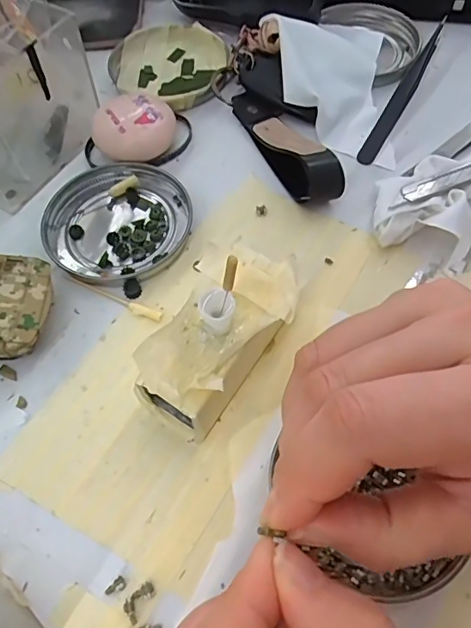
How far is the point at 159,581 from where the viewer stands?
0.191 m

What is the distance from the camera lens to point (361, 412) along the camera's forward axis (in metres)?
0.117

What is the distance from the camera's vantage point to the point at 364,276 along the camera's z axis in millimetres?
255

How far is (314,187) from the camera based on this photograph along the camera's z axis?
0.264 meters

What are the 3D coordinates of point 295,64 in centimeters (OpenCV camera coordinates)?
(3.6, -15.0, 30.0)

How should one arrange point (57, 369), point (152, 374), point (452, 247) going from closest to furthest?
point (152, 374) < point (57, 369) < point (452, 247)

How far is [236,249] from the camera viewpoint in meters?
0.227

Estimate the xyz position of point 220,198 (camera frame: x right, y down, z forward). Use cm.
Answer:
(-0.9, -6.6, 28.5)

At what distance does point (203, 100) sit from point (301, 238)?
0.121 metres

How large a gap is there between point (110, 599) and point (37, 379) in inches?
3.98

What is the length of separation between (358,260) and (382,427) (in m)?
0.158

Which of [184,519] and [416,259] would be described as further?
[416,259]

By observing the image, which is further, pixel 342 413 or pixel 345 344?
pixel 345 344

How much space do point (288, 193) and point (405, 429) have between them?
192 mm

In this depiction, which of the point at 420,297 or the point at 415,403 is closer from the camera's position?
the point at 415,403

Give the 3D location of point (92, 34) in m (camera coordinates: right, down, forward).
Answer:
(-0.102, -0.198, 0.353)

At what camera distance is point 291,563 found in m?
0.127

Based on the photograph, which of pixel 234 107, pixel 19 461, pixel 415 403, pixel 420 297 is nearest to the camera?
pixel 415 403

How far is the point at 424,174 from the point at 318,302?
94 millimetres

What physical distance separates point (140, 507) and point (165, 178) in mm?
176

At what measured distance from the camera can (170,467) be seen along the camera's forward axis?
0.694 feet

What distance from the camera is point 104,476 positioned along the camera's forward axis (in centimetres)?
21.1

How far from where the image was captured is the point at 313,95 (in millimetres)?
290
